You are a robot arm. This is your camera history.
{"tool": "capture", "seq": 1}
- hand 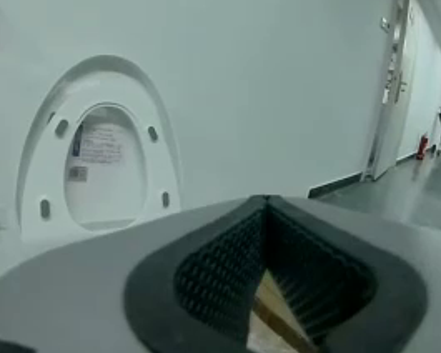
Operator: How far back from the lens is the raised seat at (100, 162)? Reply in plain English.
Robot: Somewhere near 660 millimetres.
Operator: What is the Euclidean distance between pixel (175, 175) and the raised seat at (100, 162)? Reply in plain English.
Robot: Just about 207 millimetres.
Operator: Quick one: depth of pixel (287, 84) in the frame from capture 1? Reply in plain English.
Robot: Around 1188 millimetres.
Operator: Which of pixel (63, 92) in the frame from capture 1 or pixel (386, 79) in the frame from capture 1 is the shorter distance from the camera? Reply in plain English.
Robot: I'd say pixel (63, 92) in the frame from capture 1.
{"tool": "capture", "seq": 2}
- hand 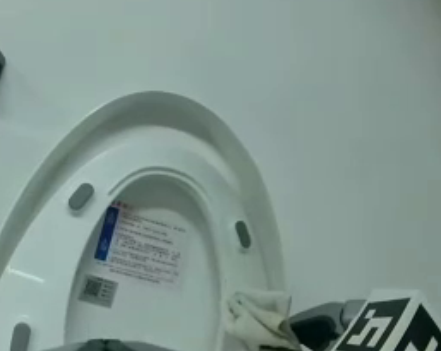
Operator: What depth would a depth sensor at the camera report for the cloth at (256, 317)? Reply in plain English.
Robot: The camera is 283 millimetres from the cloth at (256, 317).
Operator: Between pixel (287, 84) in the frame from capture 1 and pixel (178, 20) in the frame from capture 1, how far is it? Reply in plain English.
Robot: 664 millimetres
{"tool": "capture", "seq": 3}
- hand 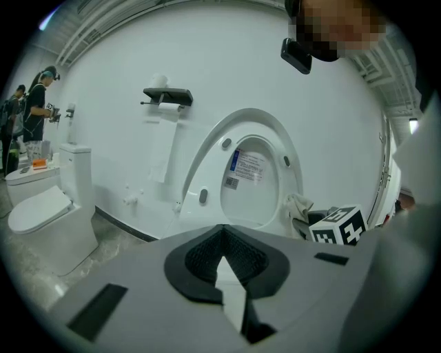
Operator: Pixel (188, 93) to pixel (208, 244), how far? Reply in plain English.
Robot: 587 millimetres
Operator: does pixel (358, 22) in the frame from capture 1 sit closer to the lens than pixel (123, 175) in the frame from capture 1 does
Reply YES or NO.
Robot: NO.
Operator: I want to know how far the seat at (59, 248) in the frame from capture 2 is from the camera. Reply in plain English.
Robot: Roughly 236 millimetres from the viewpoint.
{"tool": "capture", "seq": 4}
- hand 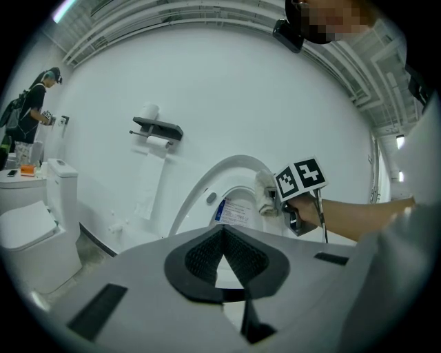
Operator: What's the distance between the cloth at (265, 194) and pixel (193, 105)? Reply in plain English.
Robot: It's about 593 millimetres.
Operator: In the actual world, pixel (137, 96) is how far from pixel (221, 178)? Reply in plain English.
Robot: About 801 millimetres, straight-line.
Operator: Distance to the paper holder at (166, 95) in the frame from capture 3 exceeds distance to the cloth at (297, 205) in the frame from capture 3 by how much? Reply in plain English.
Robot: Estimated 215 millimetres.
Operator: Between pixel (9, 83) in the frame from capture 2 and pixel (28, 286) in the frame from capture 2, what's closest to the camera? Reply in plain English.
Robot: Should be pixel (28, 286) in the frame from capture 2.
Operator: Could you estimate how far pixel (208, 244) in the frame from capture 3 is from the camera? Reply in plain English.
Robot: Roughly 80 millimetres.
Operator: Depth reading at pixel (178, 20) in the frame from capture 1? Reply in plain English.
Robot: Around 757 millimetres.
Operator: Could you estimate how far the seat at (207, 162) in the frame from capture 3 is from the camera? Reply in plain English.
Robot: 304 millimetres or so.
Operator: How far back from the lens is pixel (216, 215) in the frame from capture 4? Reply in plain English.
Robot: Roughly 359 millimetres.
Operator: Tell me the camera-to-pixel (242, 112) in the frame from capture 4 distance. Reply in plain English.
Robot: That's 542 millimetres.
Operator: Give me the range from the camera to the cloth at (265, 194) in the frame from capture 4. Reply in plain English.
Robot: 316 millimetres from the camera.
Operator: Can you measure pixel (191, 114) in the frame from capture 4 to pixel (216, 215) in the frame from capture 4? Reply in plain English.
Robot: Roughly 532 millimetres.
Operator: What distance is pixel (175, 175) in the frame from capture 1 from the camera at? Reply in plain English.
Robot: About 751 millimetres from the camera.
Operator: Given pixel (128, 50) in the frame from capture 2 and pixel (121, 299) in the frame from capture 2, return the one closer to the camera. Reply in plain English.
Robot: Pixel (121, 299) in the frame from capture 2 is closest.
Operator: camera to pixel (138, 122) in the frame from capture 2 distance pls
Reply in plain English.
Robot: Roughly 384 millimetres.
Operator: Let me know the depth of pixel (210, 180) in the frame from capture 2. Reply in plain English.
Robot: 384 millimetres or so.
